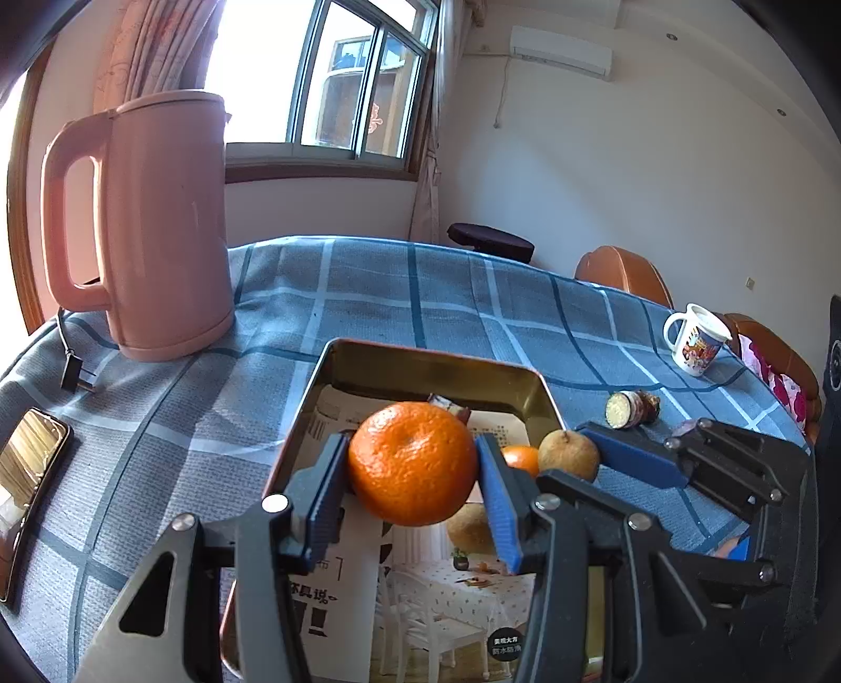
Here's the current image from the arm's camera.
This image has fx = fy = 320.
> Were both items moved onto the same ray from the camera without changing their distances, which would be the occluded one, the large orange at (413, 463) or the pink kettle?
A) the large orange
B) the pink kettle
B
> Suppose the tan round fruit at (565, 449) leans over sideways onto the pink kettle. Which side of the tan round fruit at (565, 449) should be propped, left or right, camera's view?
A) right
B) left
B
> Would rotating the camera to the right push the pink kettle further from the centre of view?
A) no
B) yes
B
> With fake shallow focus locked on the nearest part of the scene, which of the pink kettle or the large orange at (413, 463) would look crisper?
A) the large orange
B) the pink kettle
A
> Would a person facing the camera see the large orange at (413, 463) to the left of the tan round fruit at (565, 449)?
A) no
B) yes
A
